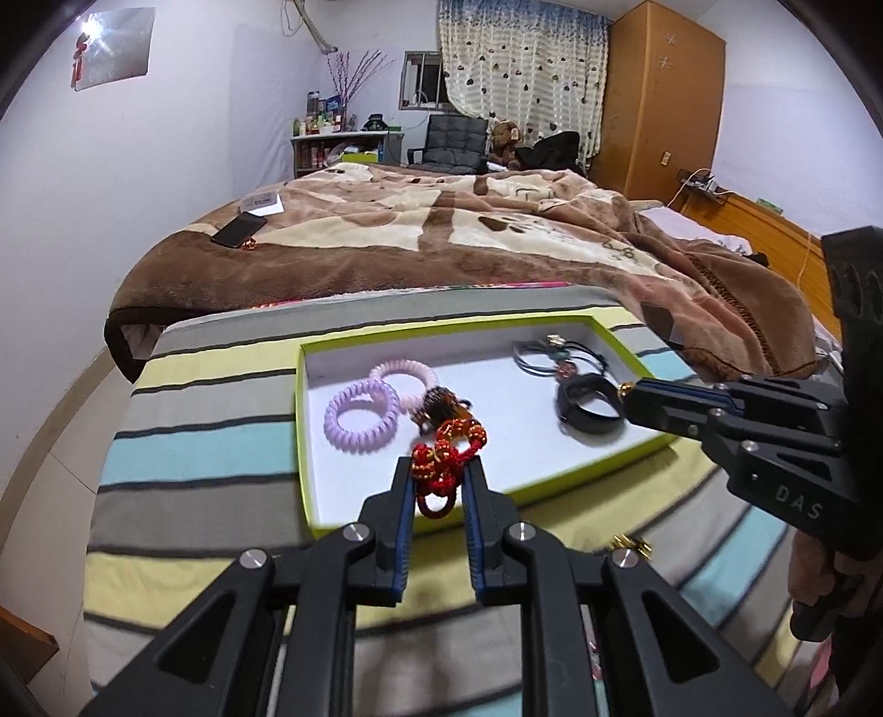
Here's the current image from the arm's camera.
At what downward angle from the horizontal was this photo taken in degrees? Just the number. 38
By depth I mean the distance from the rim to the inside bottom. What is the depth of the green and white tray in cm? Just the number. 3.0
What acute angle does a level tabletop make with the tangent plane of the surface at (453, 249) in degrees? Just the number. 2
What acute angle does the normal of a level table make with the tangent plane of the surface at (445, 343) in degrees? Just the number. 18
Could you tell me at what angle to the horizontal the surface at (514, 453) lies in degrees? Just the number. 2
